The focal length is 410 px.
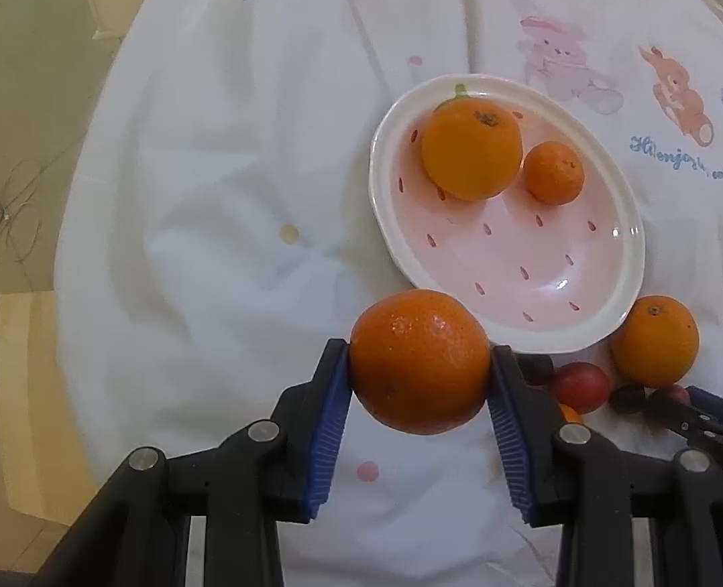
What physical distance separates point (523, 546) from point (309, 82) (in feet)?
0.990

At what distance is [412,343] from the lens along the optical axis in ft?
0.343

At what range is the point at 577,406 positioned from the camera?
0.203m

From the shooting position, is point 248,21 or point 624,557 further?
point 248,21

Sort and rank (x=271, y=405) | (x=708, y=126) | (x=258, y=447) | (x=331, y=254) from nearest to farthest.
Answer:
(x=258, y=447) < (x=271, y=405) < (x=331, y=254) < (x=708, y=126)

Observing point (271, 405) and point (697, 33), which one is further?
point (697, 33)

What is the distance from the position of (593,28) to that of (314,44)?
31.4 centimetres

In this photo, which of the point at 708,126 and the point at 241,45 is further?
the point at 708,126

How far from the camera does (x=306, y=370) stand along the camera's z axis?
19.4cm

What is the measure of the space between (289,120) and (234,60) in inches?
2.27

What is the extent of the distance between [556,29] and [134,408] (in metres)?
0.460

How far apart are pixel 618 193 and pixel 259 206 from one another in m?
0.247

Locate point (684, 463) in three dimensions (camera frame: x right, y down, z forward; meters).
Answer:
(0.061, 0.036, 0.057)

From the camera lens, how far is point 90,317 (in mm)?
200

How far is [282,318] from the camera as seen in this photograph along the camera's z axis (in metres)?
0.197

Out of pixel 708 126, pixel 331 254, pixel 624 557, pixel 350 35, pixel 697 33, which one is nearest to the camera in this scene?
pixel 624 557

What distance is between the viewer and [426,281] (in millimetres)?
205

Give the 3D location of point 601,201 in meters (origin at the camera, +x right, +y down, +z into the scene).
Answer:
(0.175, -0.065, 0.260)

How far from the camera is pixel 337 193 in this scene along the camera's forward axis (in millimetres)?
224

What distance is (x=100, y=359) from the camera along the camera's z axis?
0.625ft

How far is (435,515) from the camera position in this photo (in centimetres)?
18.2

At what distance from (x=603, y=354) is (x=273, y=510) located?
235mm

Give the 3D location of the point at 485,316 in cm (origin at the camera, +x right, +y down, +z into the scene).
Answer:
(6.6, 1.3, 21.5)
